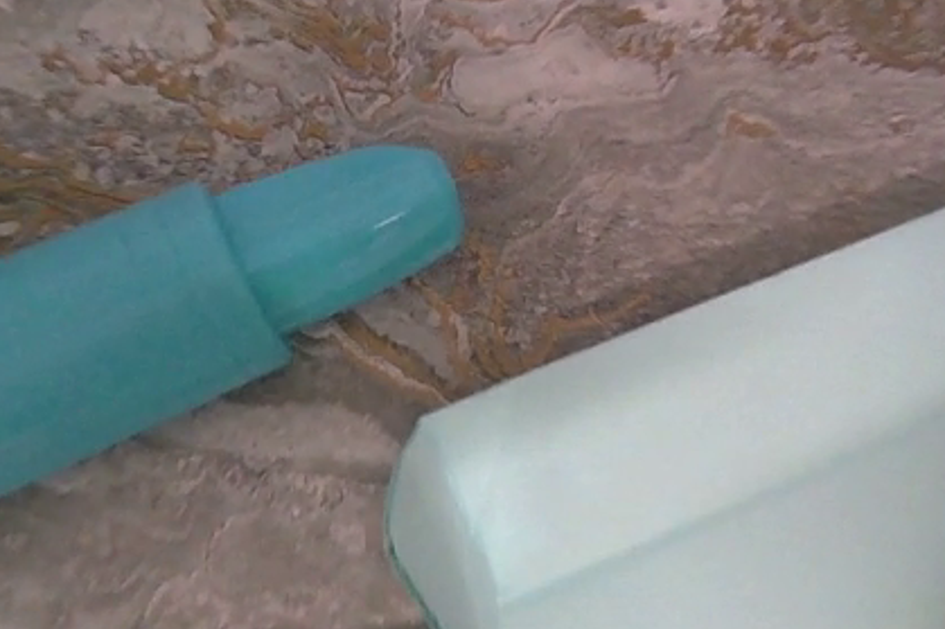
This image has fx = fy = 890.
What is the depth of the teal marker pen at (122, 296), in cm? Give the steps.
Real size ≈ 3.1 cm
Endpoints: (90, 224), (177, 414)
Size in the image = √((177 - 90)² + (414 - 224)²) = 209 px
Distance = focal length · real size / size in the image = 890 · 3.1 / 209 = 13.2 cm
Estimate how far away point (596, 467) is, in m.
0.170
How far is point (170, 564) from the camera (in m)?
0.159
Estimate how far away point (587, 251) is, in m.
0.169
